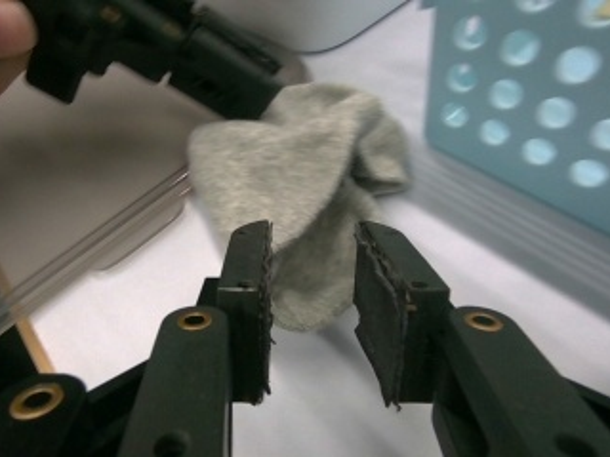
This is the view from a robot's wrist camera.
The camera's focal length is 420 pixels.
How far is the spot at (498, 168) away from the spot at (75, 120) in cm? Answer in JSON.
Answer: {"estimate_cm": 20.1}
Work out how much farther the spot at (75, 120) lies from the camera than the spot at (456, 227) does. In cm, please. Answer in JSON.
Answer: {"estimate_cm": 6.3}
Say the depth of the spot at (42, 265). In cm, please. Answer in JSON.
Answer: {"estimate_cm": 15.5}
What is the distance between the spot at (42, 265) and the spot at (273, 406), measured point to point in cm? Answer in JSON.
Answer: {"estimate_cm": 10.7}
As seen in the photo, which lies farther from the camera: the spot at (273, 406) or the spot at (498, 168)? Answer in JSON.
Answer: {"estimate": "spot at (498, 168)"}
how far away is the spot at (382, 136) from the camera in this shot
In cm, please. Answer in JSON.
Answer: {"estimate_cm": 16.1}
